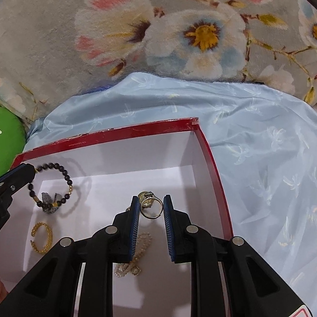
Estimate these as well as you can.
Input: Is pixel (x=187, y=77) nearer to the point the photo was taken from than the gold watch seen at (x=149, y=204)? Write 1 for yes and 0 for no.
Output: 0
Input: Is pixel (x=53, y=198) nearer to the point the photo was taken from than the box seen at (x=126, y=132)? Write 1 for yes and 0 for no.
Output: 0
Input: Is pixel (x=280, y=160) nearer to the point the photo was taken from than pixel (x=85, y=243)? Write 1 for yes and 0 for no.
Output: 0
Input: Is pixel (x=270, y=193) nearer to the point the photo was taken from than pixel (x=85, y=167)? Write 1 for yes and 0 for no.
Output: 1
